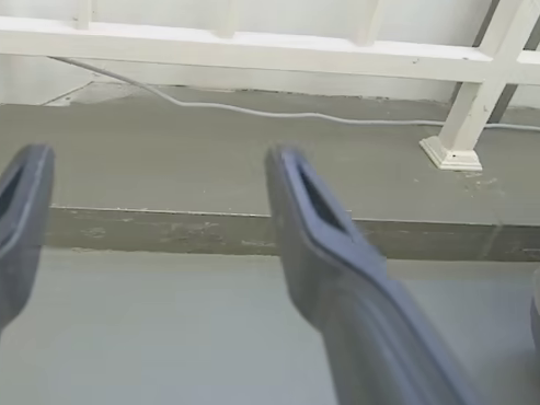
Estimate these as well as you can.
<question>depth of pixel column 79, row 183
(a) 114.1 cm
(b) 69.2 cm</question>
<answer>(b) 69.2 cm</answer>
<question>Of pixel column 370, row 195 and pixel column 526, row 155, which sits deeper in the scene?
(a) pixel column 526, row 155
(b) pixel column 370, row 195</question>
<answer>(a) pixel column 526, row 155</answer>
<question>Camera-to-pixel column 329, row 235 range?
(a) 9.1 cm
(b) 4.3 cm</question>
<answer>(a) 9.1 cm</answer>
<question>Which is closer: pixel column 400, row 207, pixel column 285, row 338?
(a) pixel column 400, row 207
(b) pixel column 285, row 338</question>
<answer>(b) pixel column 285, row 338</answer>
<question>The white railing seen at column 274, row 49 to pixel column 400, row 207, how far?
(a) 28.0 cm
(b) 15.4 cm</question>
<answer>(a) 28.0 cm</answer>
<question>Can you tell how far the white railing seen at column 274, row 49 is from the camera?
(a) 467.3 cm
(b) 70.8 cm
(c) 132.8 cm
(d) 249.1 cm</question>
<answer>(b) 70.8 cm</answer>
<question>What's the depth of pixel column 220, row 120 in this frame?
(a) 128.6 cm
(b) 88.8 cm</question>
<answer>(b) 88.8 cm</answer>
